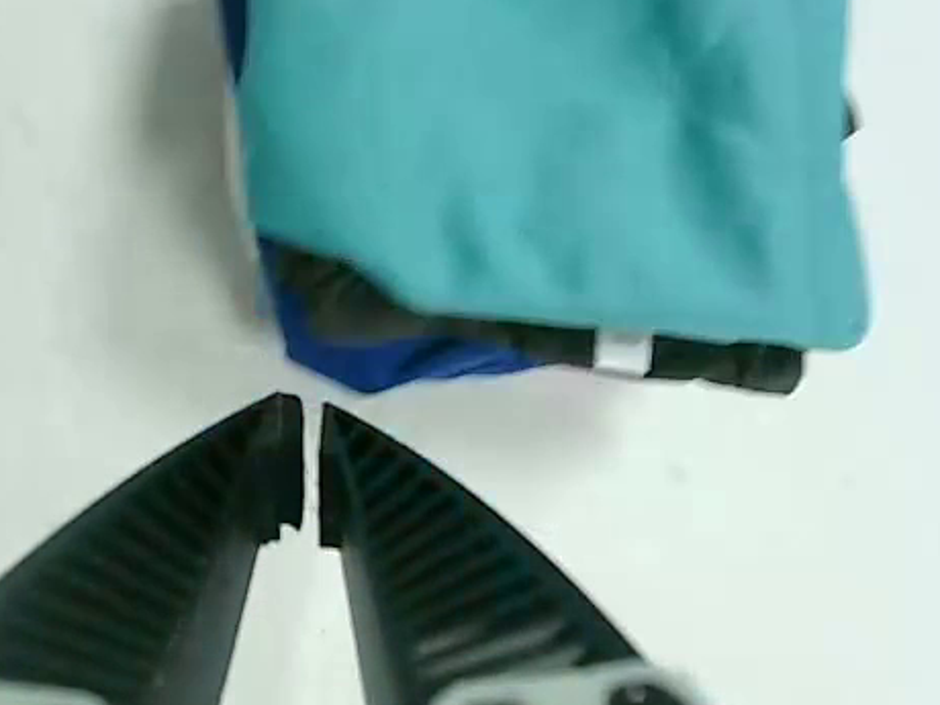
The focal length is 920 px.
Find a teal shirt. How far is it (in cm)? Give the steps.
Position in the image: (558, 90)
Edge pixels: (238, 106), (851, 106)
Span in pixels = 851 - 238 = 613 px
Physical span ≈ 18.0 cm
Depth = focal length × physical span / span in pixels = 920 × 18.0 / 613 = 27.0 cm
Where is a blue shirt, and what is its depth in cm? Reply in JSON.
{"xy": [366, 352], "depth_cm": 26.0}
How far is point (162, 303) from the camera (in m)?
0.311
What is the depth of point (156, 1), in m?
0.321
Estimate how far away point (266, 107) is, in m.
0.254
